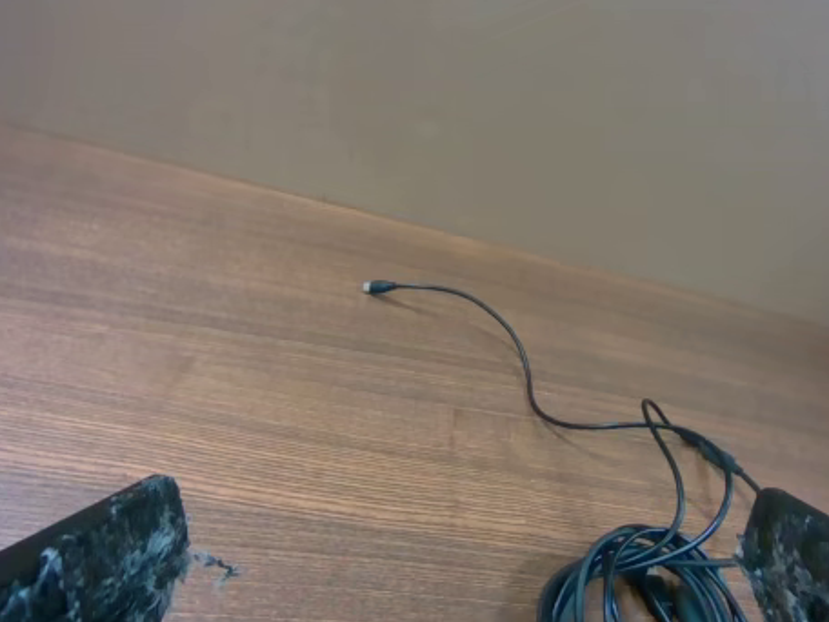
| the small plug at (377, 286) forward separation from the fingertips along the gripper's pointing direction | 36.6 cm |
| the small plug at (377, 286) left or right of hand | left |
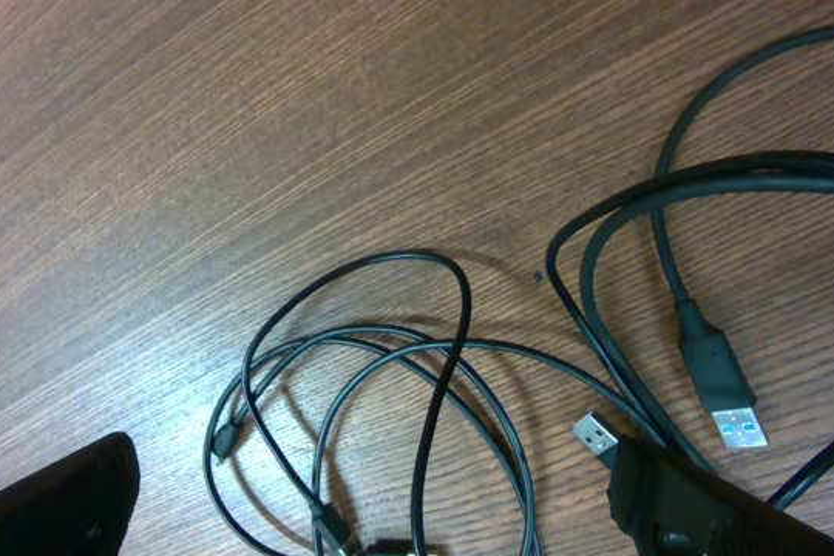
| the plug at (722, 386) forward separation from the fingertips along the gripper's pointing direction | 6.0 cm |
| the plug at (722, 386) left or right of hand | right |
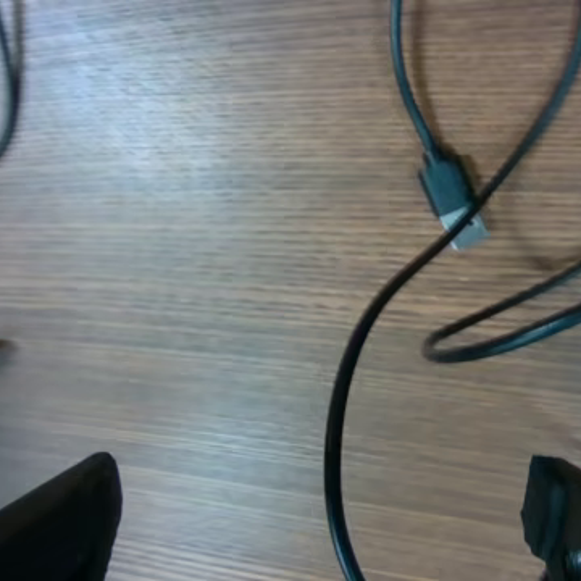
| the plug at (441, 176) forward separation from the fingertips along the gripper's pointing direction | 10.4 cm |
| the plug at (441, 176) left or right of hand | right |
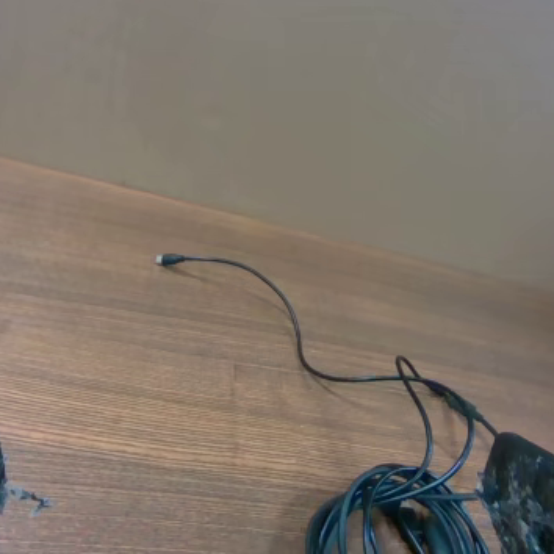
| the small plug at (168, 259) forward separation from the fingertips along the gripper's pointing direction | 36.7 cm |
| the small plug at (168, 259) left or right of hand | left |
